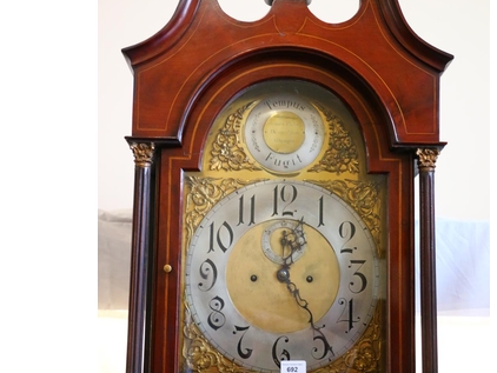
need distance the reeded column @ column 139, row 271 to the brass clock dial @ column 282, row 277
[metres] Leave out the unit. 0.21
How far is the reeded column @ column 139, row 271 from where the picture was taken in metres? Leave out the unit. 1.82
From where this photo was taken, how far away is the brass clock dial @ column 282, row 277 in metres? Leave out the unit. 1.87
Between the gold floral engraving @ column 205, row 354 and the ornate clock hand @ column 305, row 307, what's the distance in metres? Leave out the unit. 0.16
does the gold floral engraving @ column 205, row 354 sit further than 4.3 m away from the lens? No.
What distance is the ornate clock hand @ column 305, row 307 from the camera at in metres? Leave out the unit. 1.86
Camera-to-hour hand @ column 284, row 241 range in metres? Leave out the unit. 1.87
